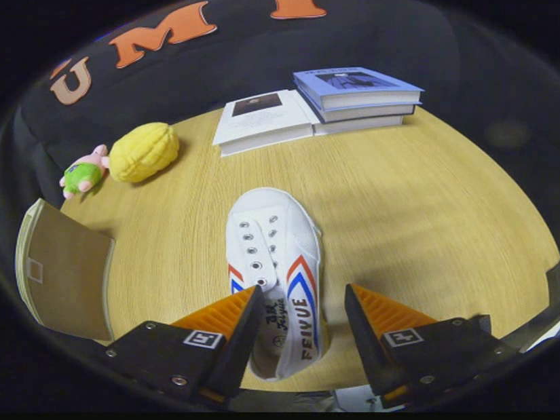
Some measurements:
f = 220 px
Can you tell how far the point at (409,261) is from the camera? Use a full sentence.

The point at (409,261) lies at roughly 18.6cm from the camera.

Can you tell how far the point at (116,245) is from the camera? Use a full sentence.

The point at (116,245) lies at roughly 29.5cm from the camera.

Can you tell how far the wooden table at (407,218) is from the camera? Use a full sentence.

The wooden table at (407,218) lies at roughly 21.5cm from the camera.

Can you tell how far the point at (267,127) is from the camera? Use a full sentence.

The point at (267,127) lies at roughly 34.3cm from the camera.

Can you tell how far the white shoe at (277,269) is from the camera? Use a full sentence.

The white shoe at (277,269) lies at roughly 16.9cm from the camera.

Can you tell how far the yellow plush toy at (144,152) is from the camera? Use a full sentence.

The yellow plush toy at (144,152) lies at roughly 31.9cm from the camera.

